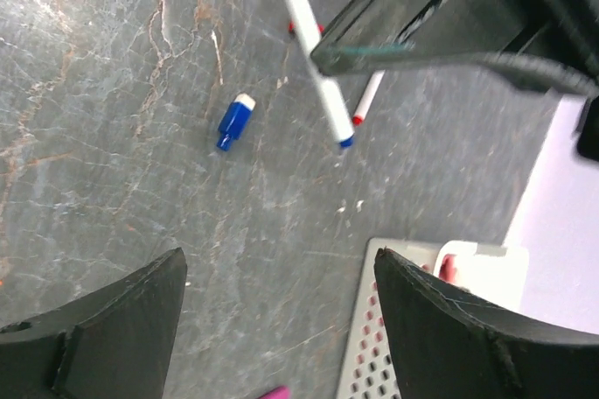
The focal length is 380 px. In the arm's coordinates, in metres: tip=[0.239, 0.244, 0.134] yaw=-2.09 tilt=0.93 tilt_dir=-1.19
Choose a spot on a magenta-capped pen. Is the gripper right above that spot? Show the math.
Magenta-capped pen: at (273, 398)
Spot straight below the gripper: (157, 206)
Error right in the picture ≈ 0.086 m
Error up in the picture ≈ -0.179 m
Picture right, in the arm's axes = (cos(yaw), sin(yaw)) = (cos(-2.09), sin(-2.09)) = (-0.496, -0.868)
Picture up, in the arm's axes = (-sin(yaw), cos(yaw)) = (0.868, -0.496)
Move = error right × picture right + error up × picture up = 0.086 × (-0.496, -0.868) + (-0.179) × (0.868, -0.496) = (-0.198, 0.014) m
New position = tip + move = (0.239, 0.244) + (-0.198, 0.014) = (0.041, 0.258) m
Distance to move = √((-0.198)² + 0.014²) = 0.198 m
Lined up (within 0.02 m)? 0.198 ≥ 0.02, so no
